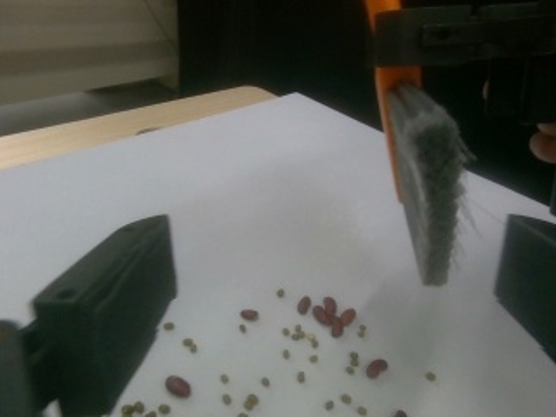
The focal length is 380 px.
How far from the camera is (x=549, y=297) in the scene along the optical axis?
7.3cm

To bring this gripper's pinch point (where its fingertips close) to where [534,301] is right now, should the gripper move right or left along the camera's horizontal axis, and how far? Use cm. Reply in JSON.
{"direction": "right", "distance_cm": 3.9}

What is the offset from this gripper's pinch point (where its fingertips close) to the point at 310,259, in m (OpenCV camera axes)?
(0.011, 0.035, 0.199)

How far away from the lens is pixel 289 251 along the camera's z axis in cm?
31.7

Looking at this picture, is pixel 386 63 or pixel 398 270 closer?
pixel 386 63

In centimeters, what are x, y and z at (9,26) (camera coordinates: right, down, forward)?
(-83.8, -56.8, 121.7)

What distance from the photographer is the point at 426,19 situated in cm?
15.0

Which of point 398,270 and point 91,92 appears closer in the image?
point 398,270

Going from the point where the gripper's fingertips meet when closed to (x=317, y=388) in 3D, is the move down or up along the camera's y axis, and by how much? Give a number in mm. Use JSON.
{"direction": "down", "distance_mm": 100}

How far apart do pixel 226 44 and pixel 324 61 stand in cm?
49.3

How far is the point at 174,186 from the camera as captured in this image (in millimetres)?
367

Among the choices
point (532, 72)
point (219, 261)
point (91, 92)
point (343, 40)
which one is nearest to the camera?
point (532, 72)

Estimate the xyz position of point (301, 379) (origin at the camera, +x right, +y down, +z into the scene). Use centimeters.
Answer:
(1.4, 10.3, 22.6)

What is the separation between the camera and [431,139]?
0.436ft

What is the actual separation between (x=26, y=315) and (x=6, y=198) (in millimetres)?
130

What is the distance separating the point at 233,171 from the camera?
0.404 metres

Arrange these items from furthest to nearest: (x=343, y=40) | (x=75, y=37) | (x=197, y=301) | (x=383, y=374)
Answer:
(x=75, y=37) → (x=343, y=40) → (x=197, y=301) → (x=383, y=374)

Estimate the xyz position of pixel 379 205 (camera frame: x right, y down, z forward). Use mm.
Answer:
(107, -3, 391)

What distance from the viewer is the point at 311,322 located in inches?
10.32

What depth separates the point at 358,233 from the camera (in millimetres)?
348

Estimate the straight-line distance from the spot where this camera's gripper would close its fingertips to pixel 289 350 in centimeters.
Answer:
15.4

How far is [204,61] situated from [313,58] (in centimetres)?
53.8

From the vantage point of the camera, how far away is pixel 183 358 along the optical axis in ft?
0.753

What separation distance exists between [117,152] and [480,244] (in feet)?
1.249

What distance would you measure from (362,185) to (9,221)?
326mm

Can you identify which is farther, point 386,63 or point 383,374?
point 383,374

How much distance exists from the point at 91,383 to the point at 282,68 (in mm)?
1336
